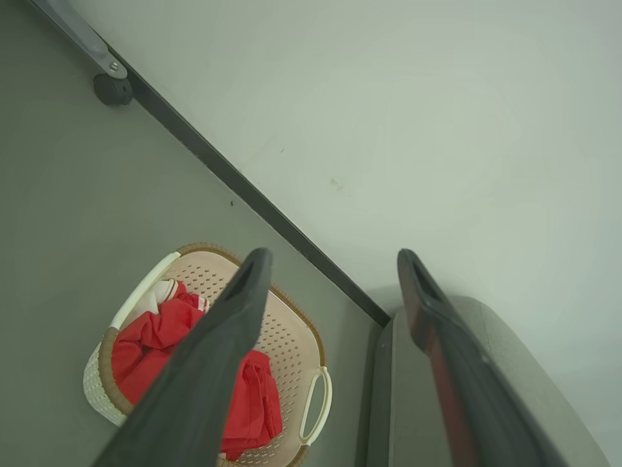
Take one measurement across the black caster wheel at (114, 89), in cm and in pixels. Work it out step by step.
Real size: about 6.2 cm
Endpoints: (94, 89), (131, 89)
Apparent size = 131 - 94 = 37 px
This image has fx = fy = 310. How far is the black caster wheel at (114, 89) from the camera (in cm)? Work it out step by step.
Depth = focal length * real size / apparent size = 310 * 6.2 / 37 = 51.9 cm
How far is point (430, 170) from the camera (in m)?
0.61
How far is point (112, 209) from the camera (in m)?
0.49
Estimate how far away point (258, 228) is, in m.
0.72
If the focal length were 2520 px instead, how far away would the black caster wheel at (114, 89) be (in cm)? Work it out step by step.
Depth = focal length * real size / apparent size = 2520 * 6.2 / 37 = 422.3 cm
